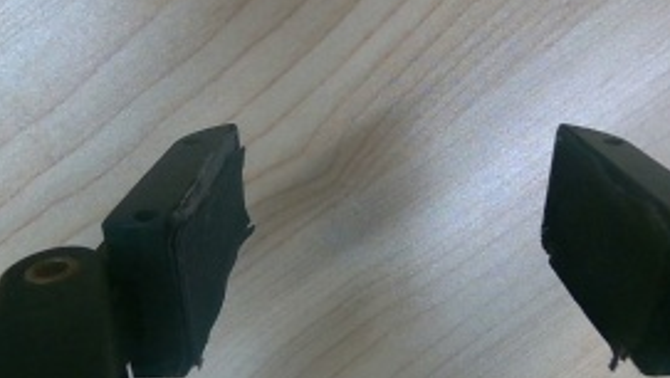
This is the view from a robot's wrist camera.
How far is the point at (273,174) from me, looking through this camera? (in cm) 15.0 cm
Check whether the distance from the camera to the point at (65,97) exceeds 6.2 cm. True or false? true
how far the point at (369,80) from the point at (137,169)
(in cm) 6.8 cm
